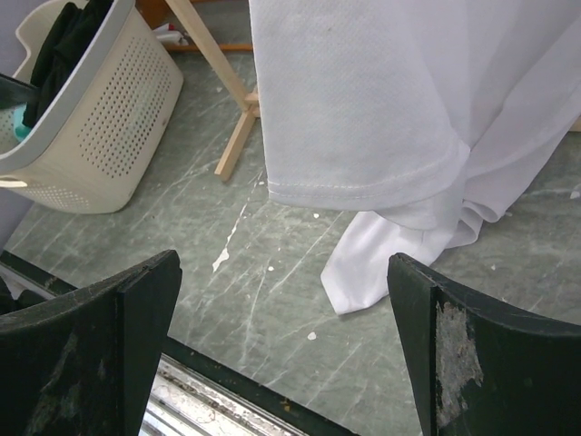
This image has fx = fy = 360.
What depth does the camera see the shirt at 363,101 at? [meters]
That's 0.137 meters.

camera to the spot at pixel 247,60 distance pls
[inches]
Estimated at 27.7 inches.

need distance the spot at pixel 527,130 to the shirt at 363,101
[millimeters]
Around 391 millimeters.

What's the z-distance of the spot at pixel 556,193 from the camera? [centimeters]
Roughly 40.1 centimeters from the viewpoint.

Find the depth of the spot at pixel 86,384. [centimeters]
8.2 centimeters.

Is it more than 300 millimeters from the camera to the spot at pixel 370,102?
no

